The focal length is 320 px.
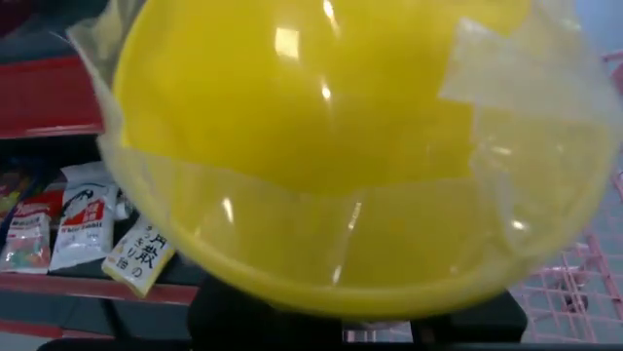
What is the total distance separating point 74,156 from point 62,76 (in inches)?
30.52

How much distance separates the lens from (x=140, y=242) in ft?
1.87

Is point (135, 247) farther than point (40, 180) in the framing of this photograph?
No

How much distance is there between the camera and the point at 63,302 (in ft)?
3.39

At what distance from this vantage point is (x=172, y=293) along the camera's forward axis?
53.7 centimetres

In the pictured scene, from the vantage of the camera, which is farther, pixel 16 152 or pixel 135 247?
pixel 16 152

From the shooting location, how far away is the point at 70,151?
0.78 meters

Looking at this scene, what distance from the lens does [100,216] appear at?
60.8cm

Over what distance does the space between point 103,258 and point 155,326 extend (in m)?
0.44

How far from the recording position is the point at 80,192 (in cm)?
64.6

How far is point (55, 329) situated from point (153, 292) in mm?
747

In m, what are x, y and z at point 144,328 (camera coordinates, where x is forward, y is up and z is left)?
(0.930, -0.439, 0.483)

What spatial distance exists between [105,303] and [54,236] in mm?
475

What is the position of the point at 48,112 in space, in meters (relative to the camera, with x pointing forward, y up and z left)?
(0.184, 0.038, 0.152)

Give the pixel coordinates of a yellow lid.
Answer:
[340,136]

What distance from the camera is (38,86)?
0.581 ft

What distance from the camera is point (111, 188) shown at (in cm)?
63.4
